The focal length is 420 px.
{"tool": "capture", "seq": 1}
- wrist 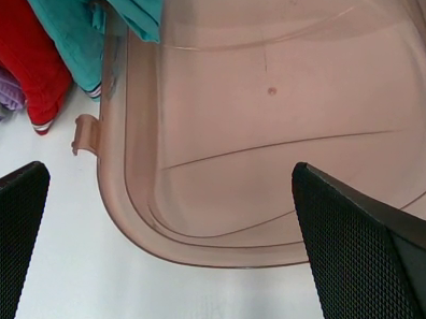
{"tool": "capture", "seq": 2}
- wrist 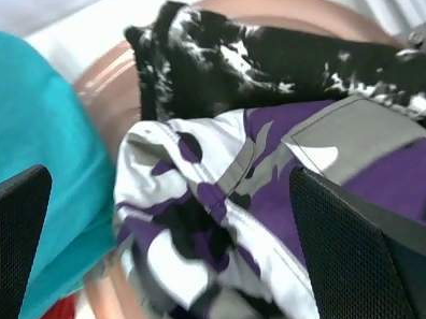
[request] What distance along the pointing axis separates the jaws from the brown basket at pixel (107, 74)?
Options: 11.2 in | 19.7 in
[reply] 11.2 in
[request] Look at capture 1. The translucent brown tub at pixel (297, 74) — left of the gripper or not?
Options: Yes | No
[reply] No
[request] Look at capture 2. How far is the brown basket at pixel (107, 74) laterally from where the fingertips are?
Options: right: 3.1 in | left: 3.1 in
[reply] left: 3.1 in
